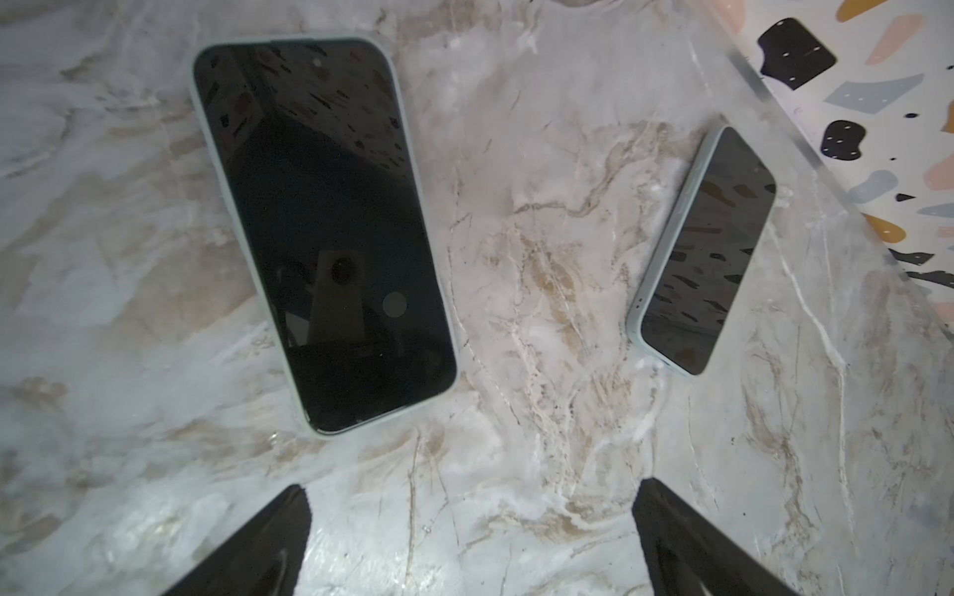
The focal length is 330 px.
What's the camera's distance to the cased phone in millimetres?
136 millimetres
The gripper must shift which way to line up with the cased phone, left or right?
Left
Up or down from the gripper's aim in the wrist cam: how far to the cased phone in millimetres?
54 millimetres up
